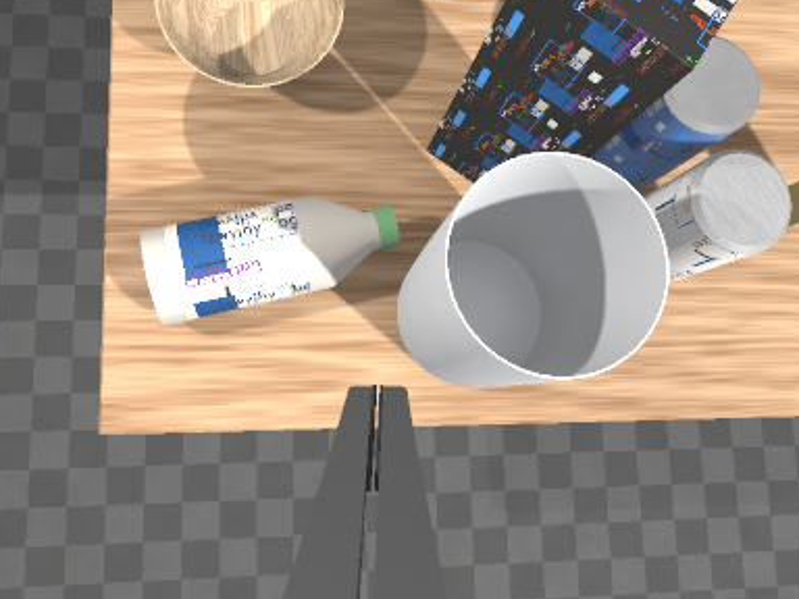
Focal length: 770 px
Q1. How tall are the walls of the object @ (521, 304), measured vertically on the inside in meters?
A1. 0.184m

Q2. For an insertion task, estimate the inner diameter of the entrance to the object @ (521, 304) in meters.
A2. 0.111m

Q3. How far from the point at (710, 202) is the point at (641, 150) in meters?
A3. 0.079m

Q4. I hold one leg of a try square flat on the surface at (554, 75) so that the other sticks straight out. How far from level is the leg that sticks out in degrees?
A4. 0 degrees

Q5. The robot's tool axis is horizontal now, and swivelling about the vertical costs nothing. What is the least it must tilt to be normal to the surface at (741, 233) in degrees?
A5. 88 degrees

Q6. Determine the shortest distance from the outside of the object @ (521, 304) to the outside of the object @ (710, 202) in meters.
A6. 0.063m

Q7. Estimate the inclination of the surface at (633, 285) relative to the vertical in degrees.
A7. 0 degrees

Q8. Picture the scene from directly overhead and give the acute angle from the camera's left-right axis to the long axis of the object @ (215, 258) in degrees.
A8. 14 degrees

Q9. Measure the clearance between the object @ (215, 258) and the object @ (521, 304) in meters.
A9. 0.015m

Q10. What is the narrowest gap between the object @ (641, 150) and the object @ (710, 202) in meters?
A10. 0.010m

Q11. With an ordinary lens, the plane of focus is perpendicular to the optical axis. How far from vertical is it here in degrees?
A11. 78 degrees

